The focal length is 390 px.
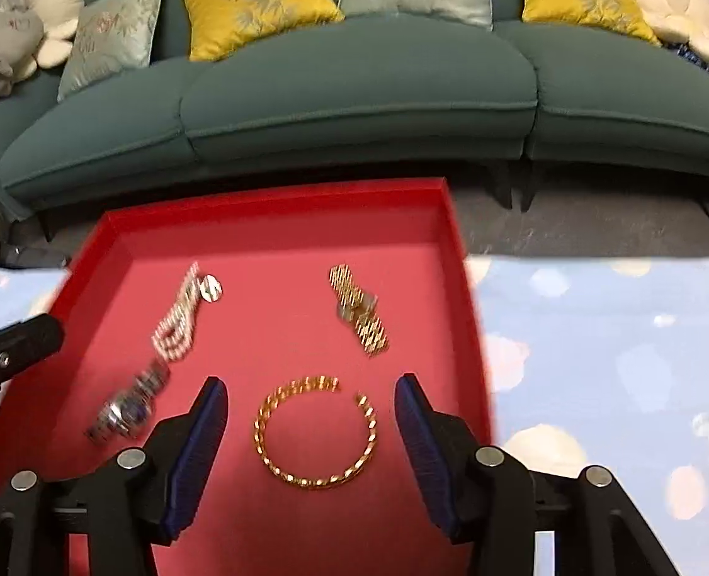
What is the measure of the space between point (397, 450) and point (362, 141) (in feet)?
2.07

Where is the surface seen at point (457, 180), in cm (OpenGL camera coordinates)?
(27.3, 27.7, -96.4)

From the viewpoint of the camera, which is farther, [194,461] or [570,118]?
[570,118]

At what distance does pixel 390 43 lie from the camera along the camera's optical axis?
2.189 feet

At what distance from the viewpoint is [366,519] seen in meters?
0.14

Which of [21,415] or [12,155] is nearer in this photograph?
[21,415]

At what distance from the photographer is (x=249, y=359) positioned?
0.21 metres

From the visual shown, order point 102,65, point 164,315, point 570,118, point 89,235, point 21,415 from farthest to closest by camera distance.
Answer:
point 89,235 → point 102,65 → point 570,118 → point 164,315 → point 21,415

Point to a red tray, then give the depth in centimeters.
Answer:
[271, 200], 23.2 centimeters

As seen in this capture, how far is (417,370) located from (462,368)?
28 millimetres

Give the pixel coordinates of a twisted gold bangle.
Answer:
(317, 433)

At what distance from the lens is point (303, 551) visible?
5.37 inches

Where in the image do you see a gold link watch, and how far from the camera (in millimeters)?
[359, 310], 215 millimeters

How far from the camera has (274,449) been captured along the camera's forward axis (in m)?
0.17

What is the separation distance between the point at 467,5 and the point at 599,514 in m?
1.07

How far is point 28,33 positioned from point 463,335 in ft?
4.92

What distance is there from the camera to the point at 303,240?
25.3 centimetres

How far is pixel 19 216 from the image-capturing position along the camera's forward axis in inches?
34.93

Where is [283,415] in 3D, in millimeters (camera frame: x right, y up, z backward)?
(-34, -64, -183)

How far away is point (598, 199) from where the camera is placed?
86.7 cm
